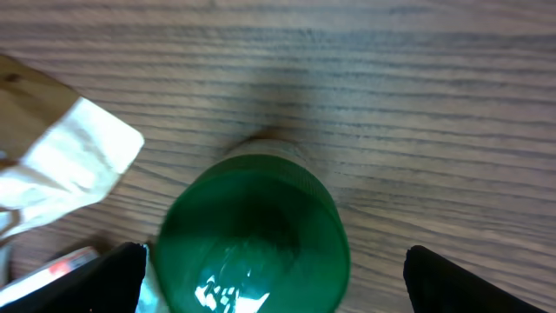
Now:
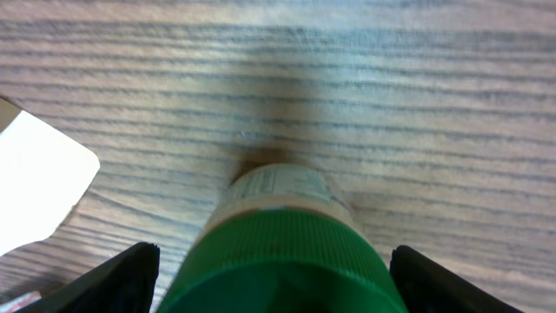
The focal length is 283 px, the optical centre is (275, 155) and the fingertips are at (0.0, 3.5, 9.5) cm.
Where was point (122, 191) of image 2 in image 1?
[161, 164]
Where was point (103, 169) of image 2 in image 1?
[146, 145]
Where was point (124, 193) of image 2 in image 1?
[163, 165]
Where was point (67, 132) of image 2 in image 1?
[117, 114]
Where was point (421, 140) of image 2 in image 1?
[408, 120]
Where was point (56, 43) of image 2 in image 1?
[114, 42]
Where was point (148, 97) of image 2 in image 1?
[185, 86]
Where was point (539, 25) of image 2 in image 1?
[499, 28]
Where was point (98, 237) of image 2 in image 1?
[139, 204]
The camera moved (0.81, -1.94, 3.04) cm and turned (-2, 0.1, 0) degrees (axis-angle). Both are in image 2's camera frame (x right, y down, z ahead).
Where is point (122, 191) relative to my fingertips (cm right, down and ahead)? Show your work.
Same point in image 1: (161, 164)
Lens distortion: small
With the camera's turn undone = (161, 164) rotated by (2, -0.1, 0) degrees = (160, 154)
Parallax in x = 160 - 122 = 38 px
Pixels from centre = 160 - 275 = -115 px
Depth = (focal length · move right - pixels from centre · move ahead) / parallax = (283 · 0.81 - (-115) · 3.04) / 38 = (229.23 - (-349.6)) / 38 = 578.83 / 38 = 15.2 cm
Right of the camera = (x - centre x) · depth / focal length = (122 - 275) · 15.2 / 283 = -8.2 cm
Down from the camera = (y - centre y) · depth / focal length = (191 - 155) · 15.2 / 283 = 1.9 cm
Offset = (right, down, depth) - fingertips = (-8.2, 1.9, 15.2) - (0.0, 3.5, 9.5) = (-8.2, -1.6, 5.7) cm
Between the fingers? no
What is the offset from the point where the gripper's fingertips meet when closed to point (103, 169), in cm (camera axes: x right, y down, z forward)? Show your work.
Same point in image 1: (146, 145)
Lens distortion: small
With the camera's turn undone = (146, 145) rotated by (2, -0.1, 0) degrees = (145, 135)
Parallax in x = 145 - 103 = 42 px
Pixels from centre = 145 - 275 = -130 px
Depth = (focal length · move right - pixels from centre · move ahead) / parallax = (283 · 0.81 - (-130) · 3.04) / 42 = (229.23 - (-395.2)) / 42 = 624.43 / 42 = 14.9 cm
Right of the camera = (x - centre x) · depth / focal length = (103 - 275) · 14.9 / 283 = -9.1 cm
Down from the camera = (y - centre y) · depth / focal length = (169 - 155) · 14.9 / 283 = 0.7 cm
Offset = (right, down, depth) - fingertips = (-9.1, 0.7, 14.9) - (0.0, 3.5, 9.5) = (-9.1, -2.8, 5.4) cm
Between the fingers? no
